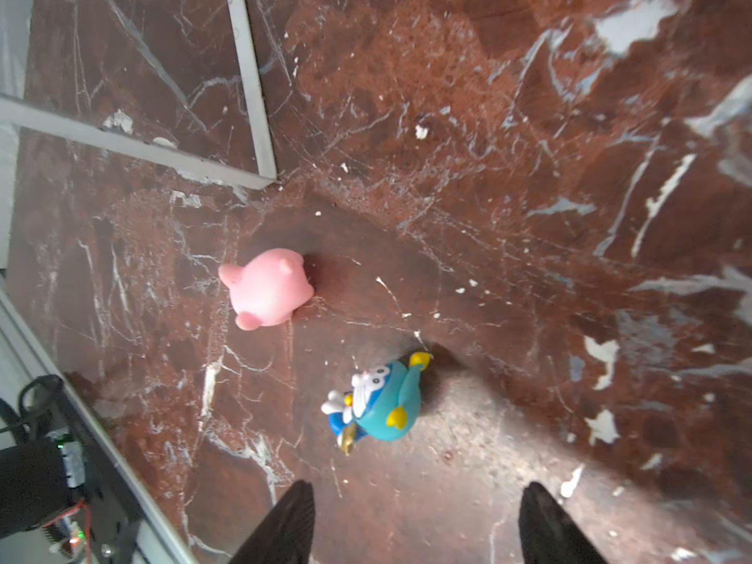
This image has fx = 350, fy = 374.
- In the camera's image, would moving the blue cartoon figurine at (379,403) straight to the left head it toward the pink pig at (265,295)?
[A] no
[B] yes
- B
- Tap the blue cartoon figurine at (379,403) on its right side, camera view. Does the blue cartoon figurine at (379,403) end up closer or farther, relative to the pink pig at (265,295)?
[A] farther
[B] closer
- B
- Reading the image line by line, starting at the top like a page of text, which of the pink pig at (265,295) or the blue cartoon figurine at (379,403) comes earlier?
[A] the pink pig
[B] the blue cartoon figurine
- A
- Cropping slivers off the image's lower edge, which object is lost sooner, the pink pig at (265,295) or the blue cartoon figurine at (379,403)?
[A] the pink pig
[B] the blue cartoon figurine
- B
